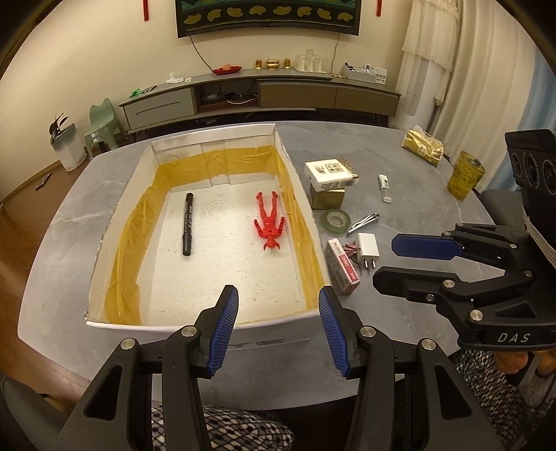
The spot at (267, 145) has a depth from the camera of 34.4 cm.
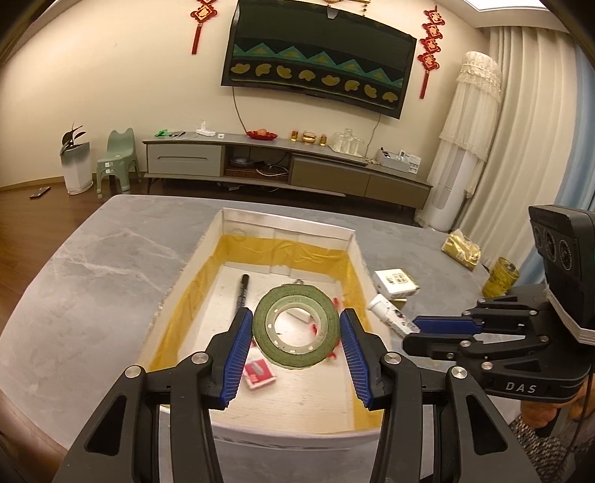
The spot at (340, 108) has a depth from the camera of 165.5 cm.
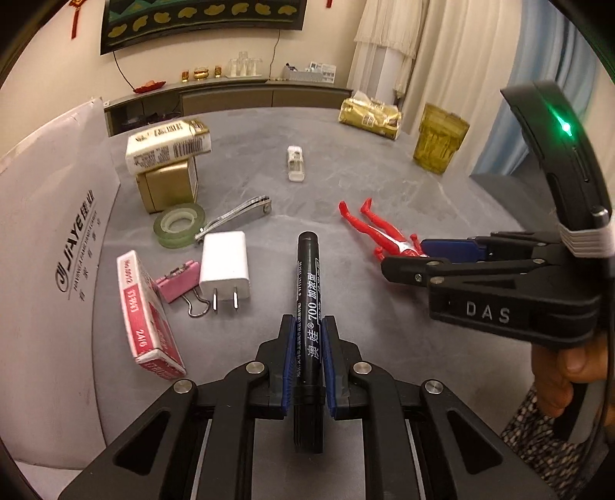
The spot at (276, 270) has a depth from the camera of 16.7 cm.
